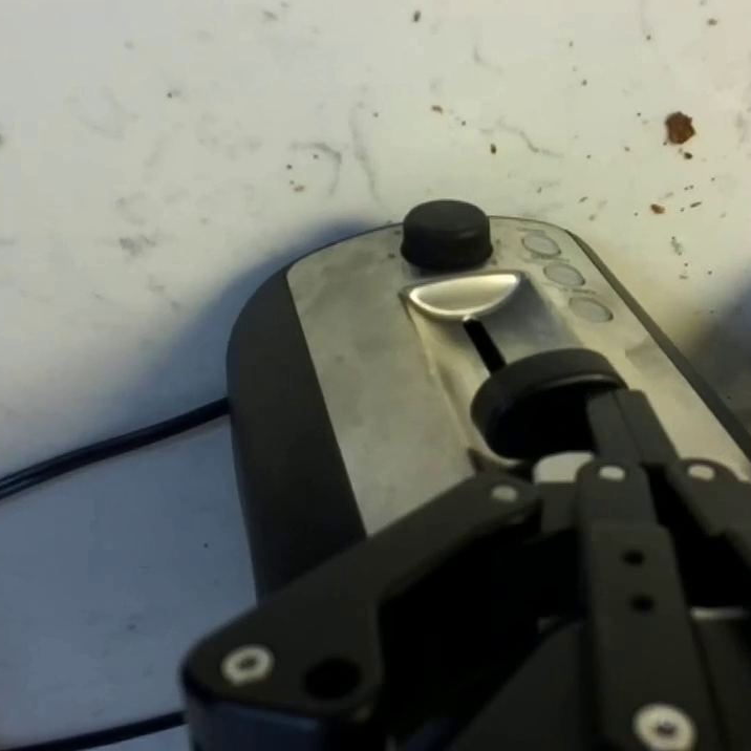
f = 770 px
Prompt: need width of the black dial
Response: 2.7 centimeters

Prompt: Out of the lever and the black dial, which one is the farther away?
Response: The black dial, by depth.

Prompt: What distance separates the lever at column 543, row 385 from the black dial at column 446, row 235?
Response: Around 7.7 centimeters, point to point.

